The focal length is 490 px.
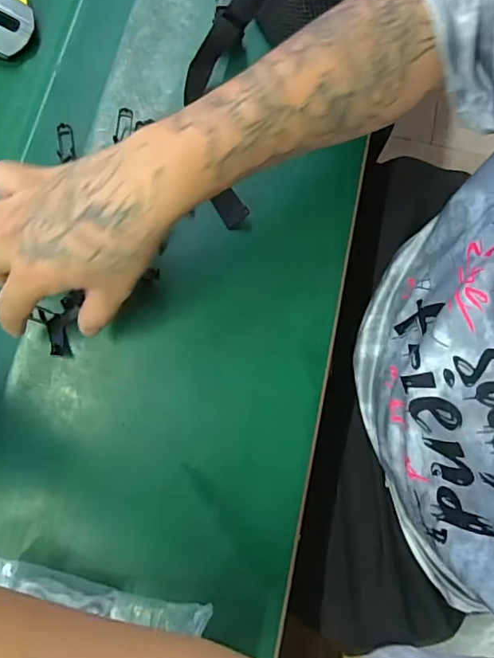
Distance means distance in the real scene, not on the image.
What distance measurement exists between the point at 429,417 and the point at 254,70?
0.269 m

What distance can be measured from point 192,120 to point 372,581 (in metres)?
0.455

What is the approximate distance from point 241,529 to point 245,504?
17mm

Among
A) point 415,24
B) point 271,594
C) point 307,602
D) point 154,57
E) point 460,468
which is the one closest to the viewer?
point 415,24

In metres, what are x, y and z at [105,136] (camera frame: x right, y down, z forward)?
(-0.128, -0.174, 0.423)

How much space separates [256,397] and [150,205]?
0.617ft

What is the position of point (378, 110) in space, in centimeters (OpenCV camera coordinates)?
(8.7, -14.5, 30.8)

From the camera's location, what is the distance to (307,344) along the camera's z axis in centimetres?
41.7

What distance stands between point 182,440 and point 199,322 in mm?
95

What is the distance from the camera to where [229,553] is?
0.393 m

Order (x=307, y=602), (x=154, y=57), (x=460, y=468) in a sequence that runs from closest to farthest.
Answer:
(x=460, y=468) < (x=154, y=57) < (x=307, y=602)

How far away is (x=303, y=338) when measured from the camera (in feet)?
1.372

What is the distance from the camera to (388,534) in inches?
20.63

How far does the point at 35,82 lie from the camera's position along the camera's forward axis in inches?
16.90

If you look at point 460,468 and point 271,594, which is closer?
point 460,468

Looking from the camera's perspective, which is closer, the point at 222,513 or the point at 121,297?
the point at 121,297

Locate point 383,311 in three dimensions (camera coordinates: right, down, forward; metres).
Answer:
(0.131, -0.018, 0.472)

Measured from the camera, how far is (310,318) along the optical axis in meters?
0.424

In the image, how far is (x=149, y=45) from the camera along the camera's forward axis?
434 millimetres

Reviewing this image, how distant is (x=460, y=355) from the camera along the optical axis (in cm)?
34.0

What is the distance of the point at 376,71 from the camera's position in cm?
28.7

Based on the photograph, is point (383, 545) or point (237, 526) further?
point (383, 545)

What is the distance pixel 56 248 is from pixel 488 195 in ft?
0.991
